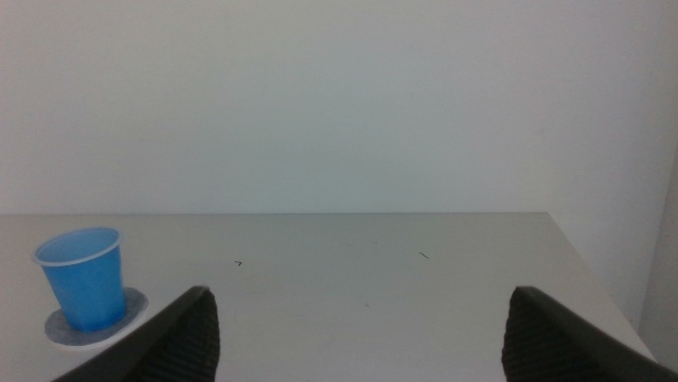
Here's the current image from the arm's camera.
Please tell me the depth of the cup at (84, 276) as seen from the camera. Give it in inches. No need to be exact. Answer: 16
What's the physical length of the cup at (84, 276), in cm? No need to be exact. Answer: 9
